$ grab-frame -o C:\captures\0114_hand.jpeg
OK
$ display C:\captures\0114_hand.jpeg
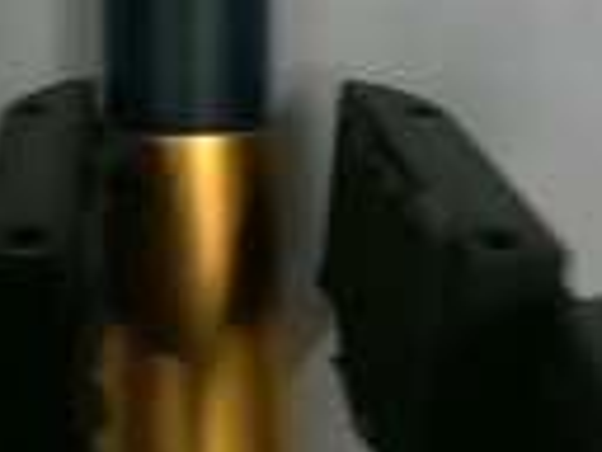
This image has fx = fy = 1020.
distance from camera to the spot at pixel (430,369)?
Roughly 7.7 centimetres.
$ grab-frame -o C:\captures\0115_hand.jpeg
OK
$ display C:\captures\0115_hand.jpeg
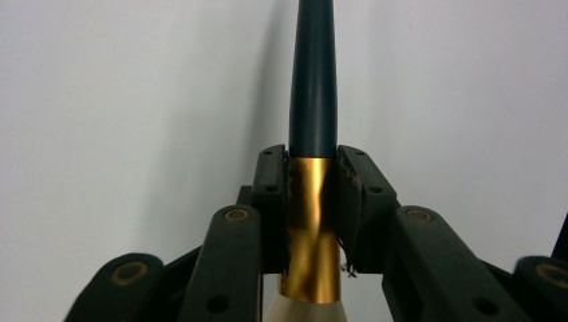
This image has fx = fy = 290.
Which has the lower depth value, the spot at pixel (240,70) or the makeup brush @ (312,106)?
The makeup brush @ (312,106).
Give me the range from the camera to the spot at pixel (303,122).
Roughly 8.5 centimetres.
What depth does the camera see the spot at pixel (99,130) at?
Roughly 20.3 centimetres.
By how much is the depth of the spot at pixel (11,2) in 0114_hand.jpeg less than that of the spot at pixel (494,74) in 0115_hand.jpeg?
6.5 centimetres.
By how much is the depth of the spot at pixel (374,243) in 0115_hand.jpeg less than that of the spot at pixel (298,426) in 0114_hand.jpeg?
4.6 centimetres.
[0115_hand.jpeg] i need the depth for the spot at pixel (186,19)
Roughly 19.3 centimetres.
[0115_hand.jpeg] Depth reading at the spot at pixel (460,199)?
Roughly 17.4 centimetres.
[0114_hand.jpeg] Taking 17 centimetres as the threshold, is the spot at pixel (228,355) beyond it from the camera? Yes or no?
No.
